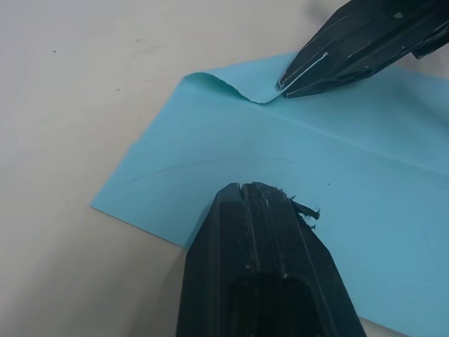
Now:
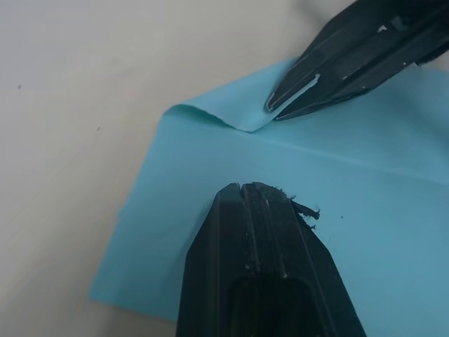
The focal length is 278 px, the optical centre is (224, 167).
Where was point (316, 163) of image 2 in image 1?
[318, 146]
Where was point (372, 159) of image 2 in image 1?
[371, 148]
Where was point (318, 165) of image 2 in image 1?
[319, 148]
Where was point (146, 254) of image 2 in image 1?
[150, 209]
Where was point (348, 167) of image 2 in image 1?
[348, 153]
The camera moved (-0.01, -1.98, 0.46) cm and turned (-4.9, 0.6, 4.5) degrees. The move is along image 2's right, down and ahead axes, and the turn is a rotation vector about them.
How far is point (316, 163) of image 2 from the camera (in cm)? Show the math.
In image 1: (318, 146)
Lens distortion: small
Corrected for the turn = (318, 146) rotated by (4.9, -0.6, -4.5) degrees = (313, 115)
Shift in y = 115 - 163 = -48 px
Pixels from centre = 115 - 167 = -52 px
Depth = (focal length × move down - pixels from centre × move ahead) / shift = (278 × (-1.98) - (-52) × 0.46) / (-48) = (-550.44 - (-23.92)) / (-48) = -526.52 / (-48) = 11.0 cm
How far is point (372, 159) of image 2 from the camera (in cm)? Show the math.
In image 1: (371, 148)
Lens distortion: small
Corrected for the turn = (371, 148) rotated by (4.9, -0.6, -4.5) degrees = (366, 113)
Shift in y = 113 - 159 = -46 px
Pixels from centre = 113 - 167 = -54 px
Depth = (focal length × move down - pixels from centre × move ahead) / shift = (278 × (-1.98) - (-54) × 0.46) / (-46) = (-550.44 - (-24.84)) / (-46) = -525.6 / (-46) = 11.4 cm
